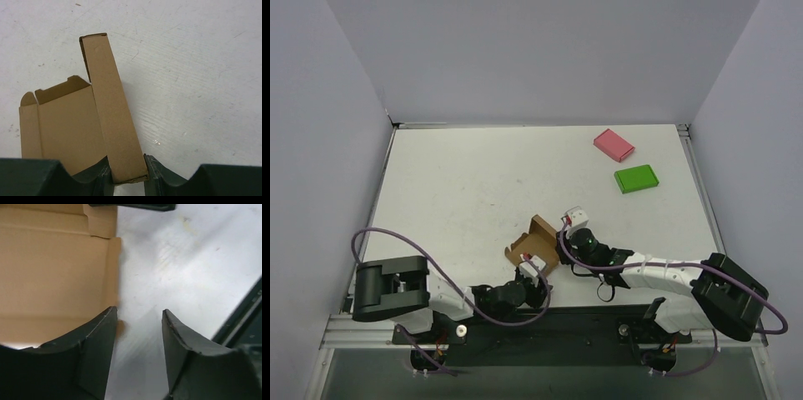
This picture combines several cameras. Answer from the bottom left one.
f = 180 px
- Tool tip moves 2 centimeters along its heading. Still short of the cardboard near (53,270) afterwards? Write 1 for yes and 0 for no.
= 1
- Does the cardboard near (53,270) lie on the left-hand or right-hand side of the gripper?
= left
